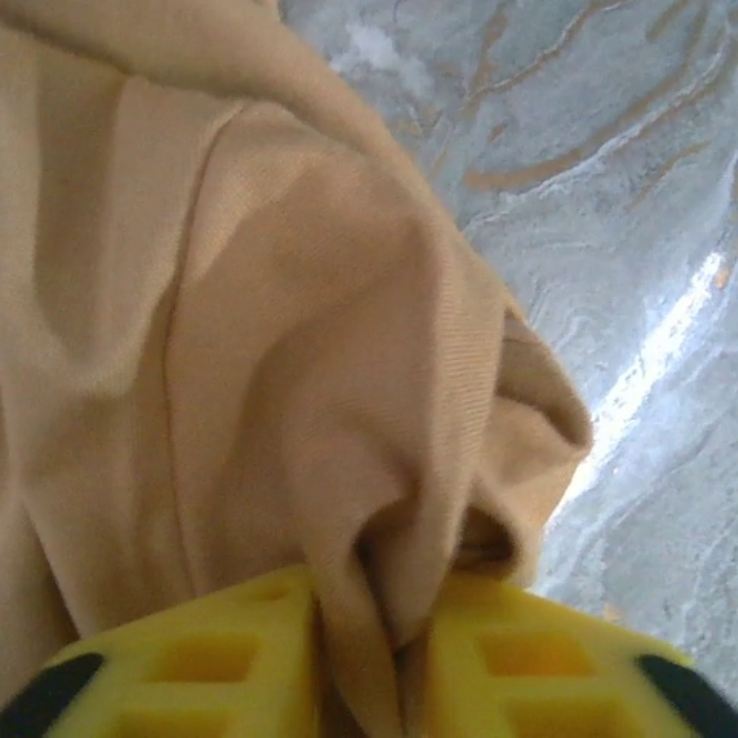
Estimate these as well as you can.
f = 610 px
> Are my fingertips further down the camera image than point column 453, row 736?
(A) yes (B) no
(B) no
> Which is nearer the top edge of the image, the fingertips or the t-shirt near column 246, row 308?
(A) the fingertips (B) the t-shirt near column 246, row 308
(B) the t-shirt near column 246, row 308
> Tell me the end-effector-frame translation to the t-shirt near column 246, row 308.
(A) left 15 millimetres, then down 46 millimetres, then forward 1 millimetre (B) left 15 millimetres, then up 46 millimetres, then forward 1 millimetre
(B) left 15 millimetres, then up 46 millimetres, then forward 1 millimetre
